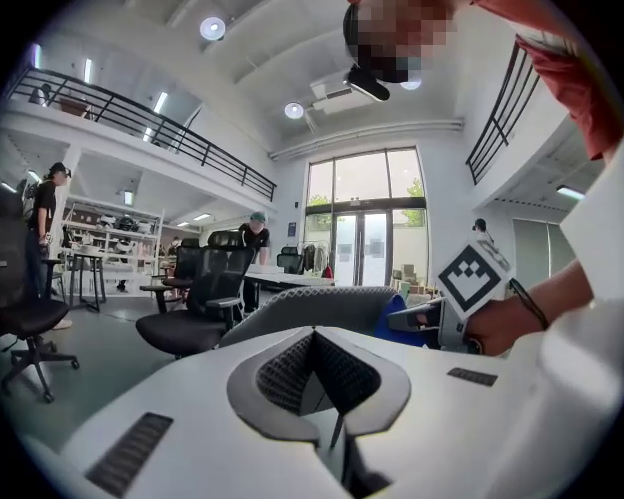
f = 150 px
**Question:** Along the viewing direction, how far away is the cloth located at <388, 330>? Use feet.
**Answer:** 0.8

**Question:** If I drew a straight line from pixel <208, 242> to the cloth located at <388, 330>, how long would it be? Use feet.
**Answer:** 4.7

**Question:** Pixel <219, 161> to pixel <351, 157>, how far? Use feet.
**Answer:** 13.5

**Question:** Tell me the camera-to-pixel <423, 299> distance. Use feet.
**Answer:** 7.5

